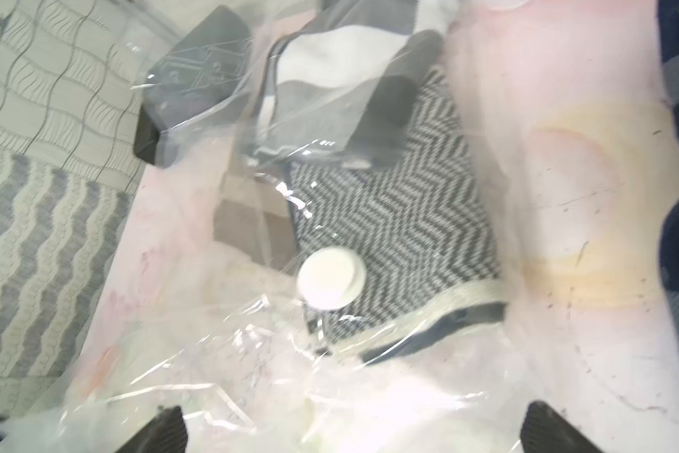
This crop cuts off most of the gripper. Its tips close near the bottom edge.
Is the round white valve cap near (334, 272) located on the left relative to the gripper in this image? Answer in JSON.

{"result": true}

From this vantage point, how far off is the round white valve cap near (334, 272) (inches)? Answer in JSON.

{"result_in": 10.9}

